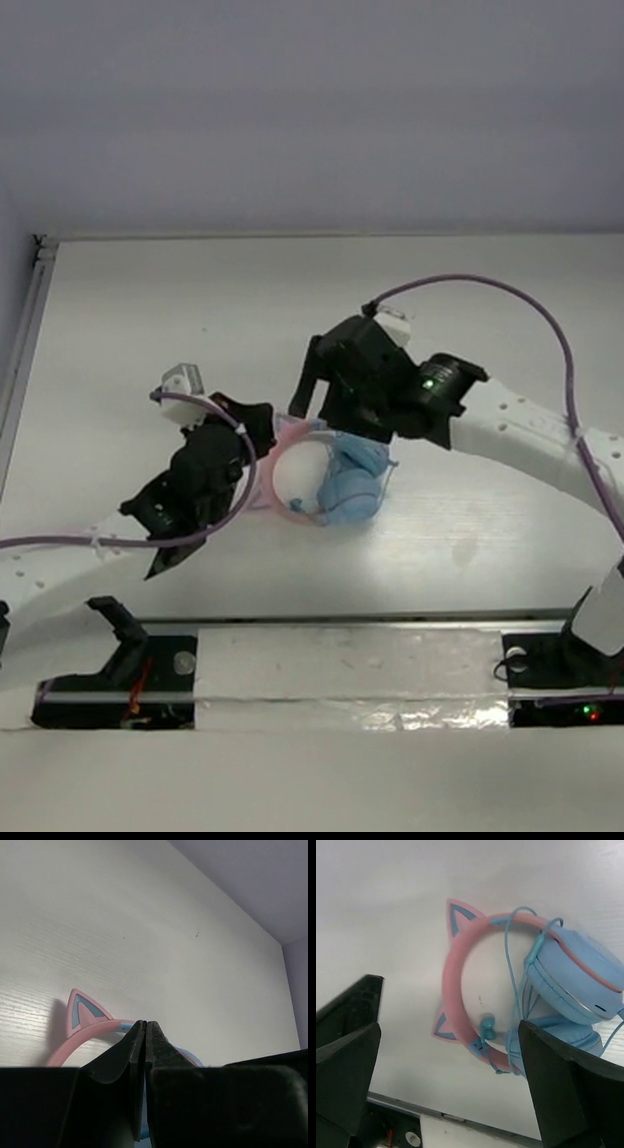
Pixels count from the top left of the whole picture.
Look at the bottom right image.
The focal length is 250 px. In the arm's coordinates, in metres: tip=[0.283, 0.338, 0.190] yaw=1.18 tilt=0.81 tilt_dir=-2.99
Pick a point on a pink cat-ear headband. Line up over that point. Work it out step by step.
Pink cat-ear headband: pixel (451, 977)
Going straight down, the gripper lands at: (518, 987)
Error right in the picture ≈ -0.078 m
Error up in the picture ≈ 0.008 m
Picture right, in the arm's axes = (cos(yaw), sin(yaw)) = (cos(1.18), sin(1.18)) = (0.381, 0.925)
Picture up, in the arm's axes = (-sin(yaw), cos(yaw)) = (-0.925, 0.381)
Move = error right × picture right + error up × picture up = -0.078 × (0.381, 0.925) + 0.008 × (-0.925, 0.381) = (-0.037, -0.069) m
New position = tip + move = (0.283, 0.338) + (-0.037, -0.069) = (0.246, 0.269) m
Length of the move = √((-0.037)² + (-0.069)²) = 0.078 m
Already lined up (within 0.02 m)? 0.078 ≥ 0.02, so no
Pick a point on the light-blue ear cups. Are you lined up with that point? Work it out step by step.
Light-blue ear cups: pixel (582, 966)
Going straight down, the gripper lands at: (518, 987)
Error right in the picture ≈ 0.065 m
Error up in the picture ≈ 0.031 m
Picture right, in the arm's axes = (cos(yaw), sin(yaw)) = (cos(1.18), sin(1.18)) = (0.381, 0.925)
Picture up, in the arm's axes = (-sin(yaw), cos(yaw)) = (-0.925, 0.381)
Move = error right × picture right + error up × picture up = 0.065 × (0.381, 0.925) + 0.031 × (-0.925, 0.381) = (-0.004, 0.072) m
New position = tip + move = (0.283, 0.338) + (-0.004, 0.072) = (0.279, 0.410) m
Length of the move = √((-0.004)² + 0.072²) = 0.072 m
Lined up (within 0.02 m)? 0.072 ≥ 0.02, so no
